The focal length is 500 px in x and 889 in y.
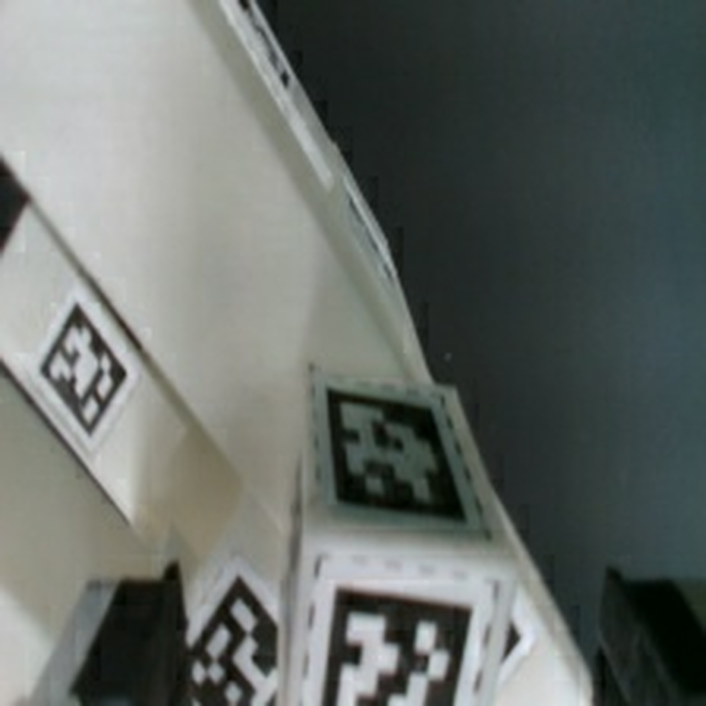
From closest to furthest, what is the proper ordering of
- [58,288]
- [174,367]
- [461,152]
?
[174,367]
[58,288]
[461,152]

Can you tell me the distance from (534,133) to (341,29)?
76 mm

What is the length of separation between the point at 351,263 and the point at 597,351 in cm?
16.6

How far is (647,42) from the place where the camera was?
0.619 ft

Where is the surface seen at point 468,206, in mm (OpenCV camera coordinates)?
(43, -31, 194)

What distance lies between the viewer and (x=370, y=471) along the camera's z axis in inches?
2.74

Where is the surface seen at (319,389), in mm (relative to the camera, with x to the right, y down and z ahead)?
(-6, 4, 81)

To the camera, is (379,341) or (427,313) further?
(427,313)

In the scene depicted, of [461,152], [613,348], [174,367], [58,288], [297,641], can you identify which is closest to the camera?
[297,641]

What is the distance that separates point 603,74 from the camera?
0.19 m

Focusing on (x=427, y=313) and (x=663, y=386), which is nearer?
(x=427, y=313)

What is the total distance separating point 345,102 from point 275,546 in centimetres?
11.1

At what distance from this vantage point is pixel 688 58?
19.2 centimetres

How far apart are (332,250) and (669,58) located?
17.3 centimetres

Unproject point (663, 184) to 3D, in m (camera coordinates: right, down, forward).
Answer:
(0.123, -0.037, 0.202)

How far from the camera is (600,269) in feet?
0.68

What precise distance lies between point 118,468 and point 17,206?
6.7 cm

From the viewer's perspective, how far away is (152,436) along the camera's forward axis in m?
0.16

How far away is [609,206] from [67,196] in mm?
192

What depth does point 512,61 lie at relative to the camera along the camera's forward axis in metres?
0.18

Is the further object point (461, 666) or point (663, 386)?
point (663, 386)

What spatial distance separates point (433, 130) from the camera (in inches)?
7.32

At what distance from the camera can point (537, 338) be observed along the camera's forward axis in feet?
0.69
